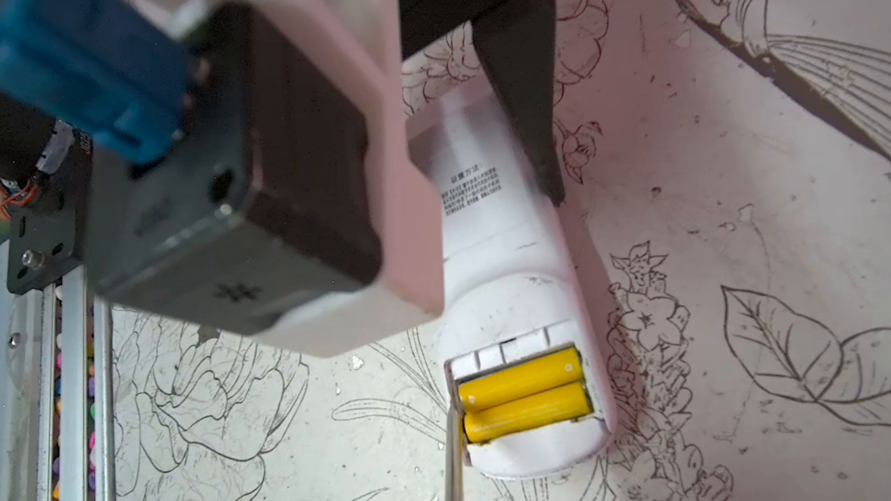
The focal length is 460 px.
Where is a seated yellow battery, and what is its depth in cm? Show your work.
Location: (554, 370)
Edge pixels: (459, 398), (579, 362)
Size in pixels = sqrt((579 - 459)^2 + (398 - 362)^2) = 125 px
True size: about 4.2 cm
Depth = focal length * true size / size in pixels = 460 * 4.2 / 125 = 15.5 cm
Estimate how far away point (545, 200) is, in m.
0.166
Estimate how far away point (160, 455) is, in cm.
23.3
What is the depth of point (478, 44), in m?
0.114
